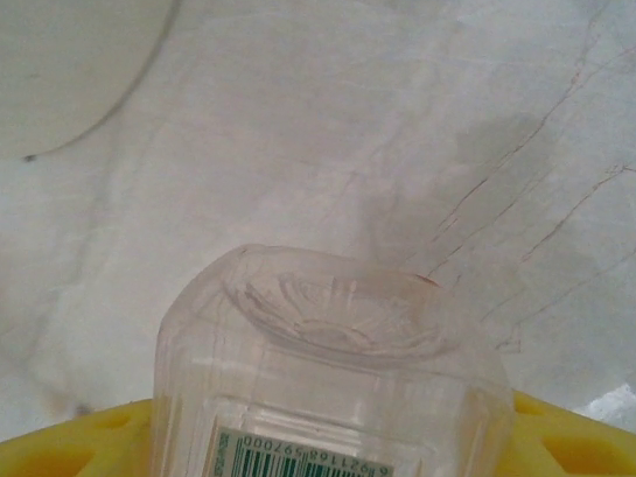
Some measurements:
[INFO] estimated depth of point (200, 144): 7.1 in.
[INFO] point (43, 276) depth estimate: 8.9 in.
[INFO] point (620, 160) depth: 5.3 in.
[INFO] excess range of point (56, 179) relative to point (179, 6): 1.6 in.
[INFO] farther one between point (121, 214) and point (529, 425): Point (121, 214).
